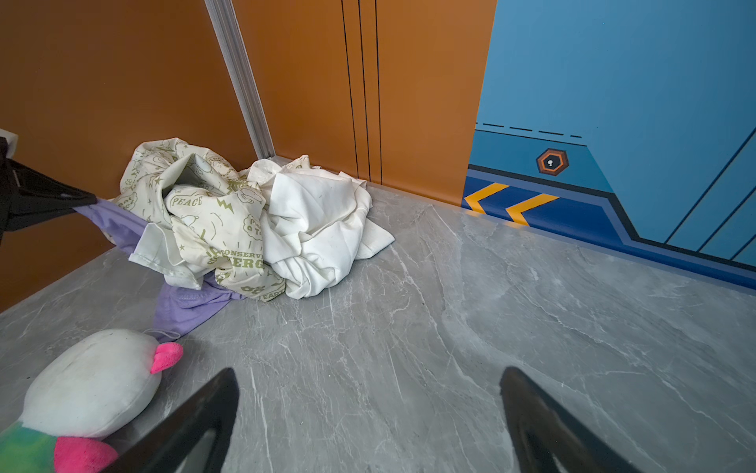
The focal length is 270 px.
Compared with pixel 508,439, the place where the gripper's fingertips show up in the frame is higher.
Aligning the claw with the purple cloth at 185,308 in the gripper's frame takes 28.0 centimetres to the left and 19.9 centimetres down.
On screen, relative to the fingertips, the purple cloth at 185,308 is higher.
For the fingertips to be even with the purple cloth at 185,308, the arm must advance 25.5 centimetres.
